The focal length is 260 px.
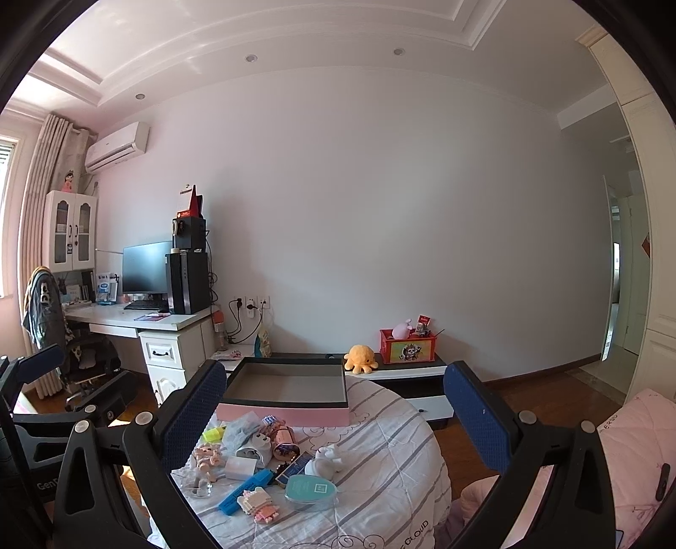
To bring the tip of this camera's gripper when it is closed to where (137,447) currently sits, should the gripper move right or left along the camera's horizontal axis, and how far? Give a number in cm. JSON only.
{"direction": "left", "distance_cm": 5.7}

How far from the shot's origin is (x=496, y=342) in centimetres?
171.5

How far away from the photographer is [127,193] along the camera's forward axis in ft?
5.377

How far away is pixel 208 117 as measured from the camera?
1569mm

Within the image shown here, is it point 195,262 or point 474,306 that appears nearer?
point 195,262

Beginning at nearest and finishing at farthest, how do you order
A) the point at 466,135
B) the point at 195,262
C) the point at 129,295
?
the point at 195,262, the point at 466,135, the point at 129,295

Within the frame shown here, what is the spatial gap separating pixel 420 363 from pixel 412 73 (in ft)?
7.255

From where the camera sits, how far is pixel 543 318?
1689 mm

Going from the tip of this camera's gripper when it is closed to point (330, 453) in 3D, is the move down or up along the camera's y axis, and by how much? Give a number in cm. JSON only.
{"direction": "down", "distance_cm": 21.7}

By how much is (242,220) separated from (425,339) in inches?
55.57

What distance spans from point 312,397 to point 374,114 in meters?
1.845

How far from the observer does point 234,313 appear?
1.698 metres

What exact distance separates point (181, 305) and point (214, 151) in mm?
1153

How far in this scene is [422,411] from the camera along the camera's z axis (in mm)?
1343

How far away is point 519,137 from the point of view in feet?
5.037

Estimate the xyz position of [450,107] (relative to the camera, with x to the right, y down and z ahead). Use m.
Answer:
(0.929, -1.448, 1.534)

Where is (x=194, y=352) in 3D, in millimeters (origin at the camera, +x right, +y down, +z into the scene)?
(-801, 366, 1329)

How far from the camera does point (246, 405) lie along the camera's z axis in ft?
1.540

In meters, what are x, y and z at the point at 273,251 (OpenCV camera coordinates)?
(-0.385, -0.253, 1.667)

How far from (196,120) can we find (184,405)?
7.599 ft

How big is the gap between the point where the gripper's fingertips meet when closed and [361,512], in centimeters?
29.6

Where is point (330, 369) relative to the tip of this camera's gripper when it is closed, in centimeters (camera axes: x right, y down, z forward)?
(-0.9, 18.6, 57.3)

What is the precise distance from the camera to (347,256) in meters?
1.666

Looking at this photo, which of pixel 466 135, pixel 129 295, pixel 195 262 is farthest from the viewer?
pixel 129 295

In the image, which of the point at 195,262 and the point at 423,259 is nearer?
the point at 195,262

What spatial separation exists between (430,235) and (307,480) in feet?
5.401
